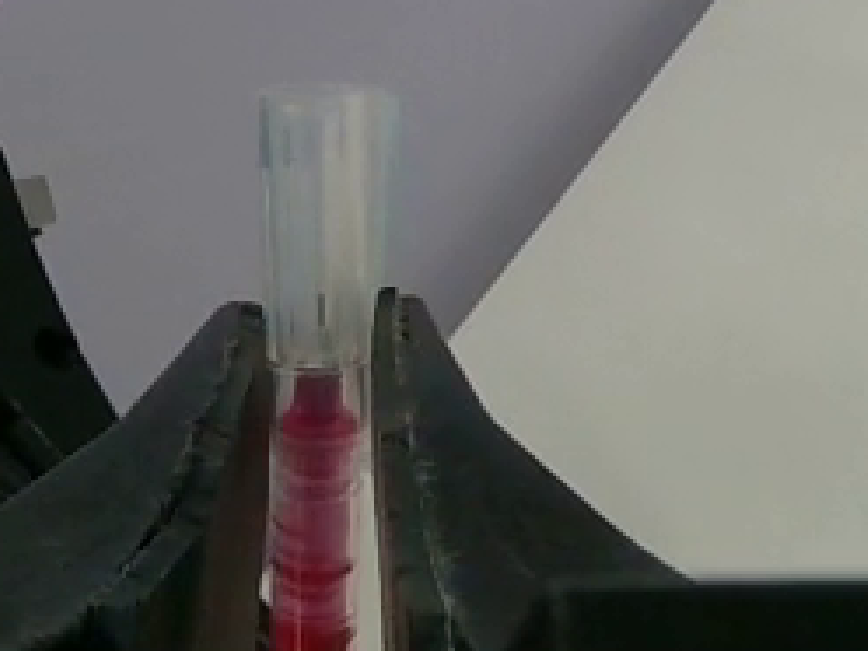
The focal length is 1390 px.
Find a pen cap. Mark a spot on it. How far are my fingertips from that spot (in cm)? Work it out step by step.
Where the fingertips would meet: pixel (325, 332), depth ~ 14.9 cm
Pen cap: pixel (323, 134), depth ~ 14.4 cm
Forward = object depth - fingertip depth = 14.4 - 14.9 = -0.5 cm
Right of the fingertips ~ 0.0 cm
Down from the fingertips ~ -2.1 cm
Total distance = sqrt(forward**2 + right**2 + down**2) = sqrt((-0.5)**2 + 0.0**2 + (-2.1)**2) = 2.2 cm
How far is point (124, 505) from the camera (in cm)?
9.1
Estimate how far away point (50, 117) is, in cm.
71.7
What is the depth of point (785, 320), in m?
0.529
